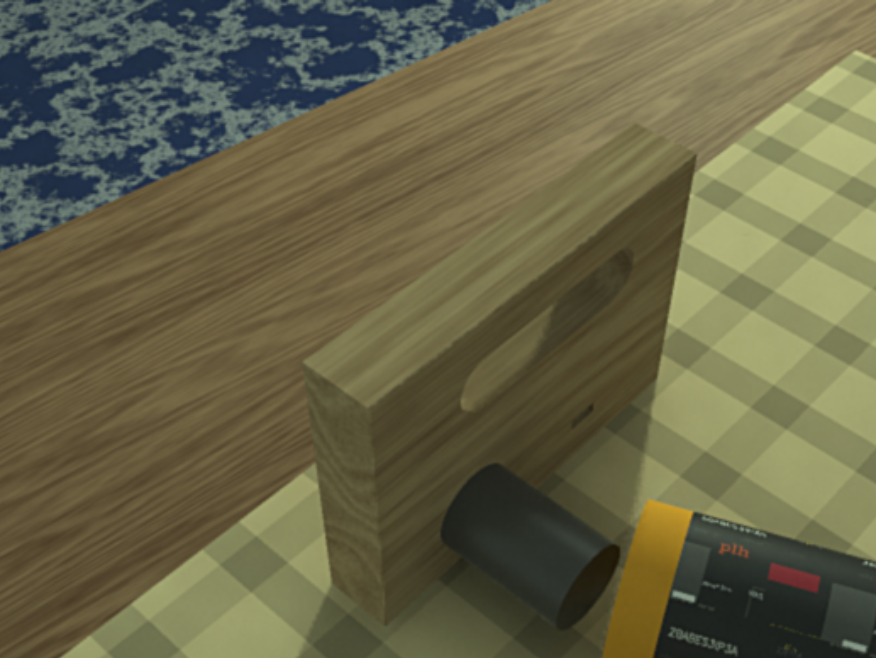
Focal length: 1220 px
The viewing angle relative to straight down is 46°.
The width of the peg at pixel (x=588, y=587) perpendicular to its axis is 3.4 centimetres.
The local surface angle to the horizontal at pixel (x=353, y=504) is 90°.
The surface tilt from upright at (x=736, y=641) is 41°.
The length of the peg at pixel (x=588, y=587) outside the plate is 5.0 centimetres.
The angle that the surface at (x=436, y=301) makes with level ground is 0°.
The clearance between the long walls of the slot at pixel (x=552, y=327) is 2.2 centimetres.
